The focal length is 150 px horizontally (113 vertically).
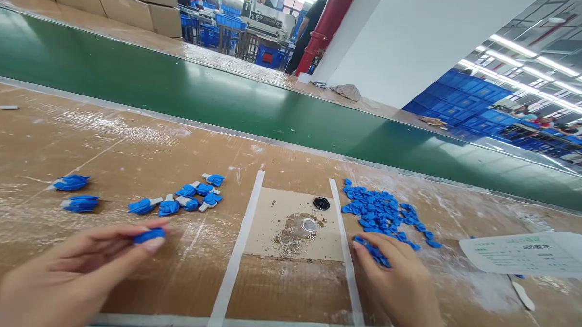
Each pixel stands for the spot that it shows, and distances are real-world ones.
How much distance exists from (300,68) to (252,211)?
1956mm

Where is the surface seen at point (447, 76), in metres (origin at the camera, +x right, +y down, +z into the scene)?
(1.403, -1.046, 1.556)

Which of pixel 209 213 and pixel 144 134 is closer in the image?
pixel 209 213

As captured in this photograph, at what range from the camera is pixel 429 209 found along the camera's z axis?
0.447 metres

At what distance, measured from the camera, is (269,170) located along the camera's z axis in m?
0.344

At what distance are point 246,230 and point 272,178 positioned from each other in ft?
0.457

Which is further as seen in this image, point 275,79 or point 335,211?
point 275,79

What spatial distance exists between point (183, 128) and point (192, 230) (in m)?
0.302

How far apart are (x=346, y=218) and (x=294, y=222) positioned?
0.119 m

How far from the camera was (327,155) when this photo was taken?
0.474 meters

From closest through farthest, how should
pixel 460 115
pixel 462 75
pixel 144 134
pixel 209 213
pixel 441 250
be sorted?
pixel 209 213
pixel 144 134
pixel 441 250
pixel 462 75
pixel 460 115

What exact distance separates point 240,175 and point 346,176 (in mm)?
277

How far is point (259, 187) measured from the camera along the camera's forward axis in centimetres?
29.9

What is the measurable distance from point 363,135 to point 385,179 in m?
1.180

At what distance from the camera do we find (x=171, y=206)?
0.676 feet

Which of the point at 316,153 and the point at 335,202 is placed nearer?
the point at 335,202

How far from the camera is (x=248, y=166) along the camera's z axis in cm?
33.3

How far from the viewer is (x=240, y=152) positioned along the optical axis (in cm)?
35.3

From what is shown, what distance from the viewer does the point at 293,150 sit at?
1.400 ft

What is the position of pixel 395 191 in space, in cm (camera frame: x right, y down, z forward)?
(28.2, 10.0, 45.3)

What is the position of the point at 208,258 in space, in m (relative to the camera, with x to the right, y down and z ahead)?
(-0.110, 0.169, 0.195)

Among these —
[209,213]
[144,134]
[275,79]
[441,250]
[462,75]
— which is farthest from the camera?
[462,75]

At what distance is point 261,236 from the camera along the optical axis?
23.7cm
